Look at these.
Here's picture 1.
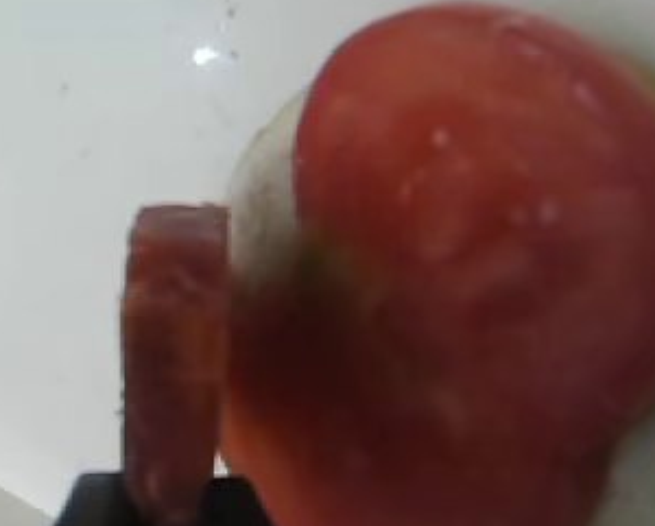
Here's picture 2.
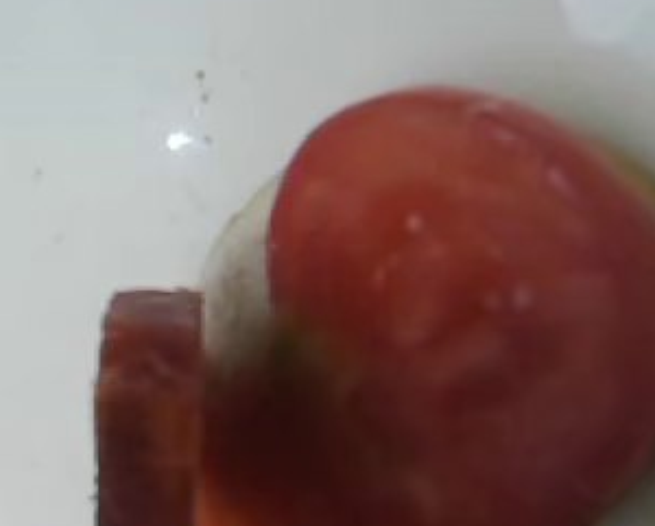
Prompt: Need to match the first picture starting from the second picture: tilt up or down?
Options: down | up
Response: down

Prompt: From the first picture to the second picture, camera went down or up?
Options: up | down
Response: up

